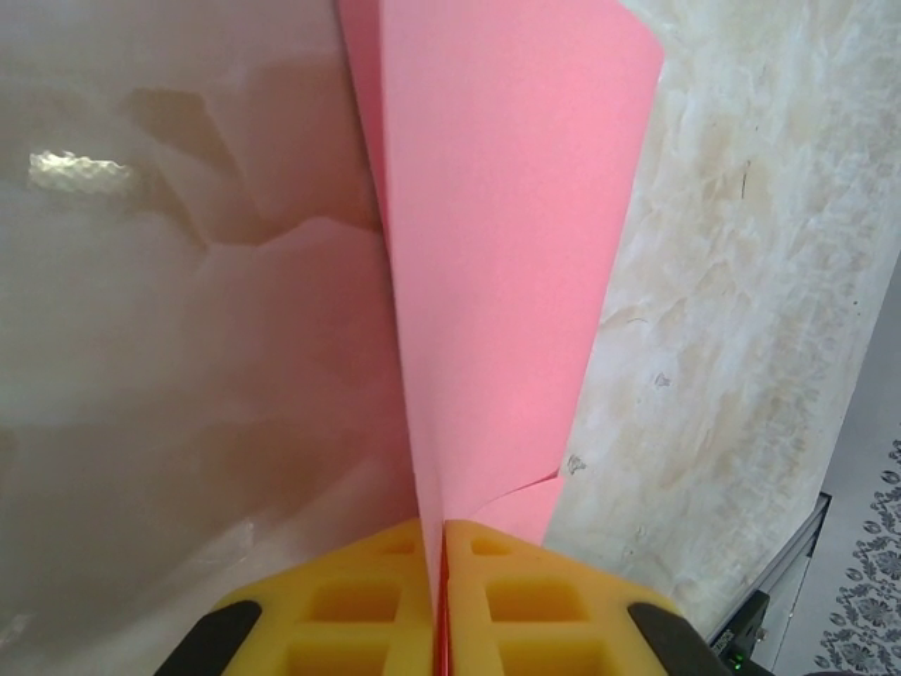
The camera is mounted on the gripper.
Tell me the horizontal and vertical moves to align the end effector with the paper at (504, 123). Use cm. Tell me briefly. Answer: Just 1.1 centimeters to the right and 6.3 centimeters up.
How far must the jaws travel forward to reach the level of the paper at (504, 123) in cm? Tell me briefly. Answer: 4.8 centimeters in the pointing direction.
